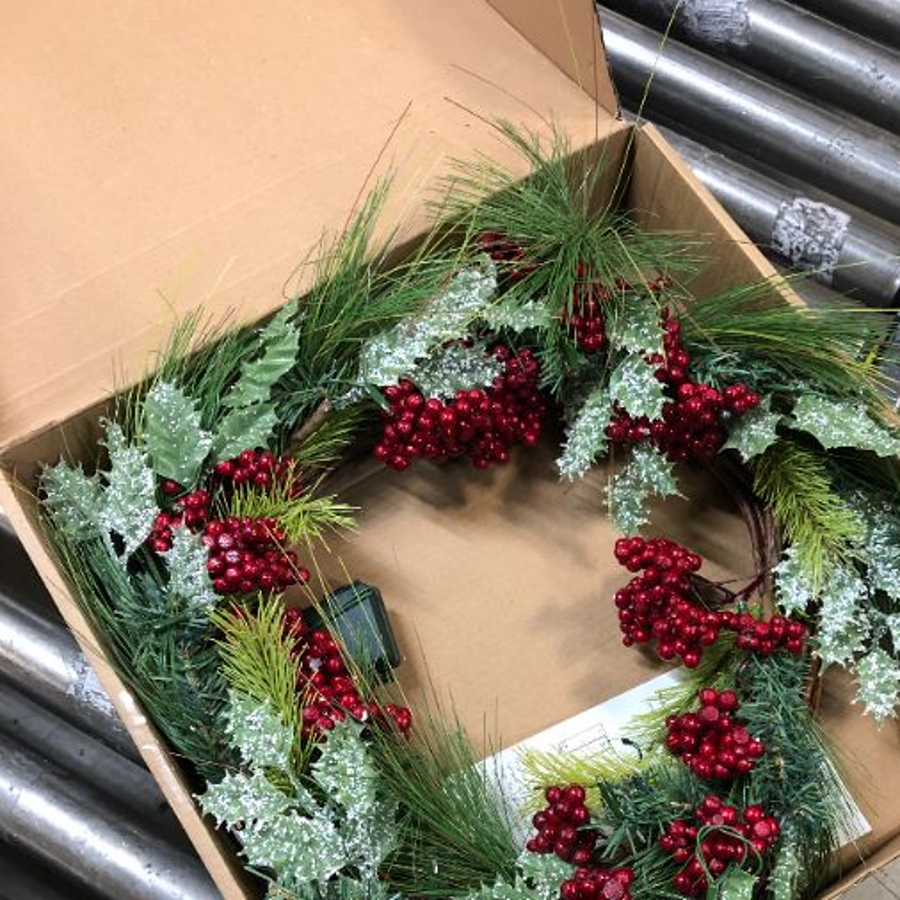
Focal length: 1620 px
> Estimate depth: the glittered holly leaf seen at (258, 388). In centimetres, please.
The glittered holly leaf seen at (258, 388) sits about 100.4 cm away.
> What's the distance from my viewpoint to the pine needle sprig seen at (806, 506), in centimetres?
Roughly 102.8 cm from the viewpoint.
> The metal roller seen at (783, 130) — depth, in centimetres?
Roughly 120.5 cm.
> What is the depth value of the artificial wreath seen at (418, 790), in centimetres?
I'd say 98.3 cm.
